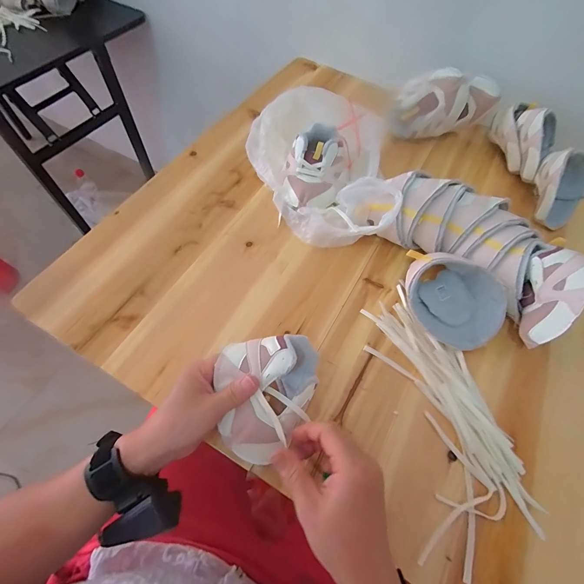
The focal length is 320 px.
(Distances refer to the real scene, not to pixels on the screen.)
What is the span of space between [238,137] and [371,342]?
45.9cm

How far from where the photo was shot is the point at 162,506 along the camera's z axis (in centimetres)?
28.5

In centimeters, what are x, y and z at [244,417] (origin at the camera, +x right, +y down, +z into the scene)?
(-4.6, 12.1, 30.7)

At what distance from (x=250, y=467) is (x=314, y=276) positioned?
257mm

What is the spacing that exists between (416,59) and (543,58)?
0.500m

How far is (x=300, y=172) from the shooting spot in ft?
1.624

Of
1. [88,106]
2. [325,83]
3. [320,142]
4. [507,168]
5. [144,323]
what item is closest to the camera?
[144,323]

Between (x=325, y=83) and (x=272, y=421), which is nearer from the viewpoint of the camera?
(x=272, y=421)

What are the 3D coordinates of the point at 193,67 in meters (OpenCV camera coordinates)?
(-0.453, -1.033, 1.463)

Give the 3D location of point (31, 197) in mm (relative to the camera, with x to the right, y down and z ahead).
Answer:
(-1194, -434, 1454)

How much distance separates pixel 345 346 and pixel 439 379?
0.391 ft

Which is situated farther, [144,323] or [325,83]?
[325,83]

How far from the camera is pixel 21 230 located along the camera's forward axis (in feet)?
4.837

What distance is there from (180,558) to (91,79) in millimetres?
1229

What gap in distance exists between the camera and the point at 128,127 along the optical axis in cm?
116.3

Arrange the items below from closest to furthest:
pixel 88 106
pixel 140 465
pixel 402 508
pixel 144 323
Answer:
1. pixel 140 465
2. pixel 402 508
3. pixel 144 323
4. pixel 88 106

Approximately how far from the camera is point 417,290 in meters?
0.436

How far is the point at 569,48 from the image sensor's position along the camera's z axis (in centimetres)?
101.1

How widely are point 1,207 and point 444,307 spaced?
1836 millimetres

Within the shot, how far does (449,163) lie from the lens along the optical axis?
615 mm

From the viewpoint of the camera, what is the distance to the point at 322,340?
41.8 centimetres

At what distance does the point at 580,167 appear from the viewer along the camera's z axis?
52.9 cm

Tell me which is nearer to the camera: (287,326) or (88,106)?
(287,326)
